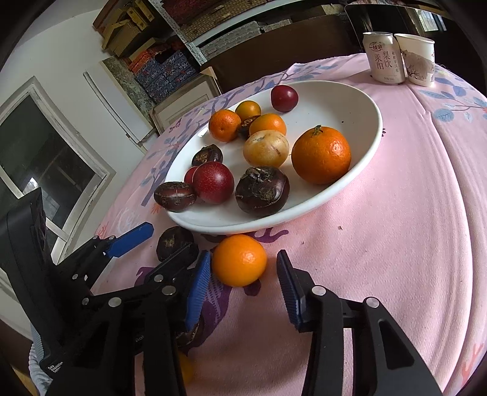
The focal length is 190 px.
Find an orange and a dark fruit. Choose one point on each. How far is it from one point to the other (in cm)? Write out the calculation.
Orange: pixel (239, 261), depth ≈ 11.1 cm
Dark fruit: pixel (262, 190), depth ≈ 13.1 cm
Gap in the image plane ≈ 4.8 cm
Depth gap = 13.1 - 11.1 = 2.0 cm
Total distance = √(gap in the image plane² + depth gap²) = √(4.8² + 2.0²) = 5.2 cm
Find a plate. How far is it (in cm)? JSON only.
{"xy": [340, 106], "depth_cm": 17.8}
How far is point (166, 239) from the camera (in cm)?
16.9
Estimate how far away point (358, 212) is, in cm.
11.8
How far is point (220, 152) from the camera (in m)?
0.222
